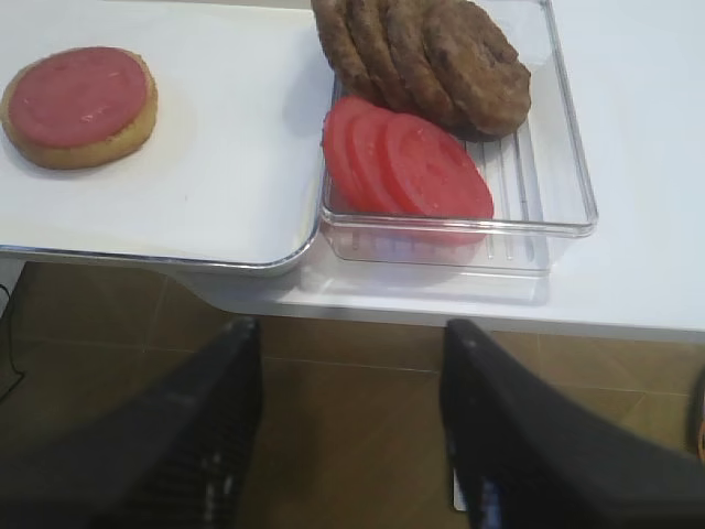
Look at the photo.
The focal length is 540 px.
For the tool to point directly at the brown meat patties, does it move up or down in the camera picture? Answer in a sentence.
In the camera picture, the jaws need to travel toward the brown meat patties by going up.
How far should you strafe to line up with the brown meat patties? Answer in a sentence.
For the fingers to line up with the brown meat patties, the hand should shift 49 mm right.
Would a 500 mm advance of the TCP along its approach vector fall short of the brown meat patties?
No
